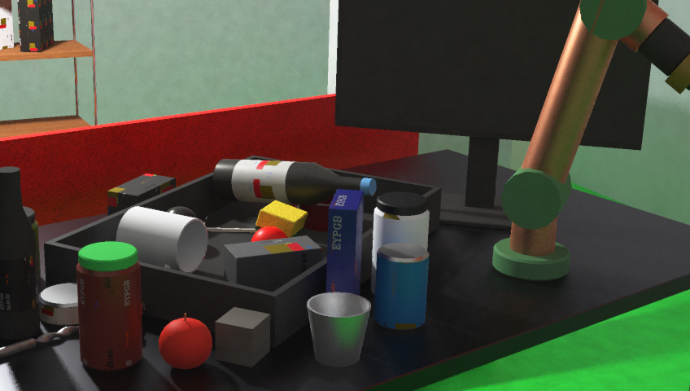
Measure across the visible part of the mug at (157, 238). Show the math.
Real size ≈ 14.3 cm
Endpoints: (117, 230), (206, 248)
Size in the image = sqrt((206 - 117)^2 + (248 - 230)^2) = 91 px
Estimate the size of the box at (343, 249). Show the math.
Real size ≈ 14.4 cm
Endpoints: (342, 292), (346, 190)
Size in the image = sqrt((346 - 342)^2 + (292 - 190)^2) = 102 px
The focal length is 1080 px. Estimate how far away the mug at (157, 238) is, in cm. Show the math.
Distance from the camera = focal length * real size / size in the image = 1080 * 14.3 / 91 = 169.7 cm
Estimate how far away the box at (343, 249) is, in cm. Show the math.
Distance from the camera = focal length * real size / size in the image = 1080 * 14.4 / 102 = 152.5 cm
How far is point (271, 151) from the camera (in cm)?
234.3
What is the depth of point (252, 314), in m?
1.443
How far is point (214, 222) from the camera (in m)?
1.930
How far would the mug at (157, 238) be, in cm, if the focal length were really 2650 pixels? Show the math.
Distance from the camera = focal length * real size / size in the image = 2650 * 14.3 / 91 = 416.4 cm
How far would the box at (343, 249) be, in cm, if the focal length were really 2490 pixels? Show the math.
Distance from the camera = focal length * real size / size in the image = 2490 * 14.4 / 102 = 351.5 cm
